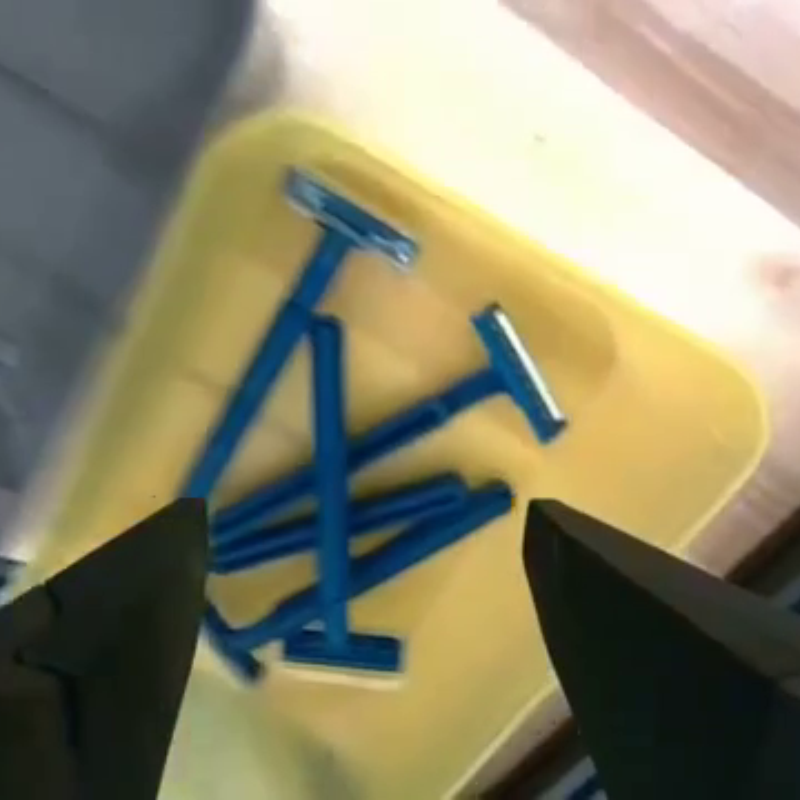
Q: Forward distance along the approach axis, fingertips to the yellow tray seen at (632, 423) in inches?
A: 4.0
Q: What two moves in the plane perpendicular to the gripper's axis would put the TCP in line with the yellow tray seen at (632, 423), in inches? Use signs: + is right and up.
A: [3.5, -1.0]
